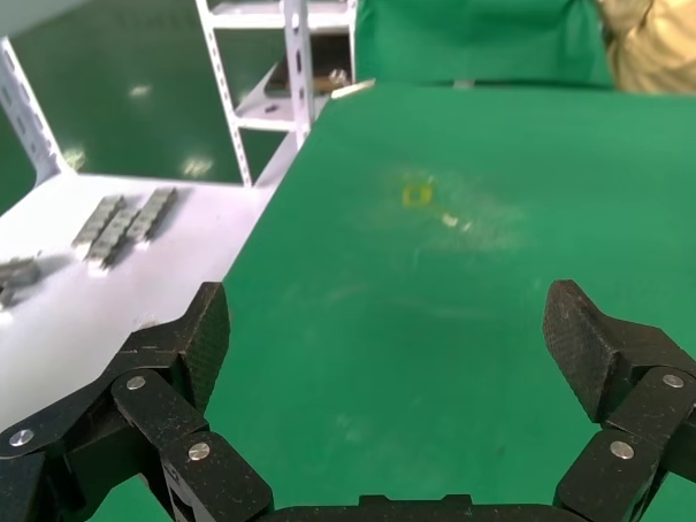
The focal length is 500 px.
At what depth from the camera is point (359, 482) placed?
1.057 feet

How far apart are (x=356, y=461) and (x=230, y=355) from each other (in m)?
0.135

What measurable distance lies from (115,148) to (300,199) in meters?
2.329

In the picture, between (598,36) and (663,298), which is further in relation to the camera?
(598,36)

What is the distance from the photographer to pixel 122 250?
703 mm

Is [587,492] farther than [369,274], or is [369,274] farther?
[369,274]

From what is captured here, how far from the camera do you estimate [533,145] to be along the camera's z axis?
61.8cm

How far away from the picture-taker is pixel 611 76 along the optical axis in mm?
1232

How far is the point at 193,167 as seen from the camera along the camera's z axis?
237.5 centimetres

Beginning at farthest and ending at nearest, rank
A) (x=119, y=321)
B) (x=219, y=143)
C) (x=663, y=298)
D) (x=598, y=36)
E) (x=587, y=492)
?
1. (x=219, y=143)
2. (x=598, y=36)
3. (x=119, y=321)
4. (x=663, y=298)
5. (x=587, y=492)

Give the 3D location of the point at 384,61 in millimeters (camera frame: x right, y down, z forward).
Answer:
(102, -553, 1387)

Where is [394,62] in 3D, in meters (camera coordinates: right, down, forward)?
(0.127, -0.549, 1.384)

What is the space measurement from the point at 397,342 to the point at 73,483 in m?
0.326

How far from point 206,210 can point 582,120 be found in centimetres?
54.9

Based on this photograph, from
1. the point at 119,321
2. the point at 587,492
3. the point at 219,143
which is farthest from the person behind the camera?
the point at 219,143

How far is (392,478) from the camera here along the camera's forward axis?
0.323 meters

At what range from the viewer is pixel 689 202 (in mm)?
522

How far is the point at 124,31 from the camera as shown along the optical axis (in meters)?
3.721

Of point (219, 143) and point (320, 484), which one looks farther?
point (219, 143)

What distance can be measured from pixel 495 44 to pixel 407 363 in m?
1.172

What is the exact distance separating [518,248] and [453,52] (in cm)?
102.2

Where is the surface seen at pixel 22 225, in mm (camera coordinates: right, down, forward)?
(-497, -53, 760)

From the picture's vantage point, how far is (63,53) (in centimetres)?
346.2
